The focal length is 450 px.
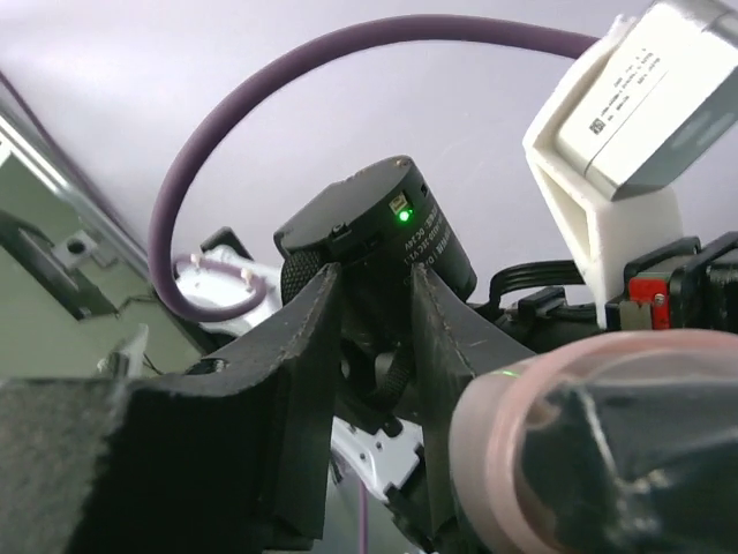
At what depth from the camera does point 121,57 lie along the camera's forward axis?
27.30 inches

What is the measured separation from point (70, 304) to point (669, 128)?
893mm

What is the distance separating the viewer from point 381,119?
598 millimetres

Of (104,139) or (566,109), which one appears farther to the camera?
(104,139)

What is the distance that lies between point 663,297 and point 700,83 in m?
0.047

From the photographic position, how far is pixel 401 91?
1.893 feet

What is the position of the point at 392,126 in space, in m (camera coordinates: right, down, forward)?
(0.024, -0.173, 0.597)

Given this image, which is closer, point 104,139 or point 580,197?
point 580,197

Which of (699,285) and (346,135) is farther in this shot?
(346,135)

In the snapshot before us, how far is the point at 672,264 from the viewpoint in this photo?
111 millimetres

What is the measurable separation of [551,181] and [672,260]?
38 millimetres

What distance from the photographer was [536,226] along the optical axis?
60.6 centimetres

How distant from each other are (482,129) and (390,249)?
1.515 ft

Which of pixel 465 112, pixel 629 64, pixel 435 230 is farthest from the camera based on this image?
pixel 465 112

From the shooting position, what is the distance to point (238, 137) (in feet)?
2.227

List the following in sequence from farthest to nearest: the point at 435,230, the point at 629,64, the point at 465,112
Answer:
the point at 465,112 → the point at 435,230 → the point at 629,64

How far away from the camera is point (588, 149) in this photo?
4.59 inches

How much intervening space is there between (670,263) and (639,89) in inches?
1.71

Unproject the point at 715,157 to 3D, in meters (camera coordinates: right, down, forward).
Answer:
(0.411, -0.118, 0.536)

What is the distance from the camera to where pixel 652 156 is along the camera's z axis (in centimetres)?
10.7

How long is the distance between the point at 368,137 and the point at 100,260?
25.09 inches

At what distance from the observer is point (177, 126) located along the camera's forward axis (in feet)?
2.392

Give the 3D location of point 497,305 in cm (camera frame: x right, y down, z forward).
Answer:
(4.8, 1.8, 17.6)
